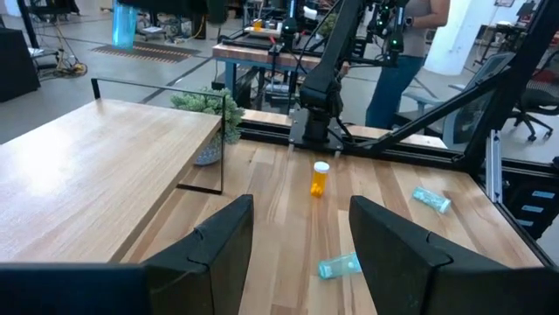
Operator: Along the gripper's forward direction, how far do the fingertips have left to the orange medicine bottle at x=320, y=165? Use inches.
Robot: About 14.6 in.
Operator: Which way should the end effector shift to line up with the orange medicine bottle at x=320, y=165, left or right?
Robot: Right.
